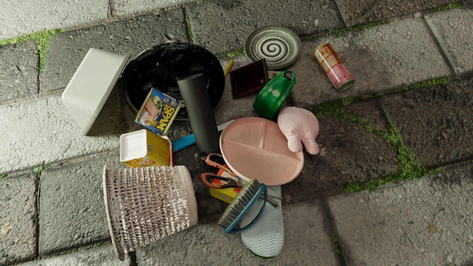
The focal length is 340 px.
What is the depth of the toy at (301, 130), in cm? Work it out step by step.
Edge pixels: (296, 107), (296, 153)
True size ≈ 12.5 cm
Apparent size = 153 - 107 = 46 px
Depth = focal length × true size / apparent size = 340 × 12.5 / 46 = 92.4 cm
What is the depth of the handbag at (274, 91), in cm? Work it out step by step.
Edge pixels: (290, 70), (261, 114)
True size ≈ 14.9 cm
Apparent size = √((290 - 261)² + (114 - 70)²) = 53 px
Depth = focal length × true size / apparent size = 340 × 14.9 / 53 = 95.6 cm
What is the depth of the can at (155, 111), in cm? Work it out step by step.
Edge pixels: (167, 94), (149, 129)
True size ≈ 9.9 cm
Apparent size = √((167 - 149)² + (129 - 94)²) = 39 px
Depth = focal length × true size / apparent size = 340 × 9.9 / 39 = 86.3 cm
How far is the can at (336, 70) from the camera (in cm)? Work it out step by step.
Edge pixels: (319, 45), (348, 88)
True size ≈ 15.5 cm
Apparent size = √((348 - 319)² + (88 - 45)²) = 52 px
Depth = focal length × true size / apparent size = 340 × 15.5 / 52 = 101.3 cm
